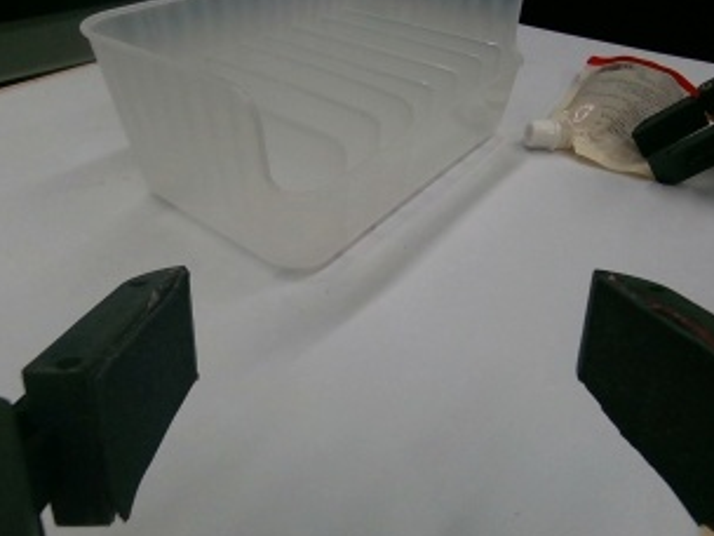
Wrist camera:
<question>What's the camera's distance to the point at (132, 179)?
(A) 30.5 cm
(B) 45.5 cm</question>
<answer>(A)</answer>
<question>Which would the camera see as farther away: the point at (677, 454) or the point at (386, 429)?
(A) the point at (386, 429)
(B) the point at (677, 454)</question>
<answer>(A)</answer>
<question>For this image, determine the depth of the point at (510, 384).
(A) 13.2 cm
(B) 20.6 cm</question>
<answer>(B)</answer>
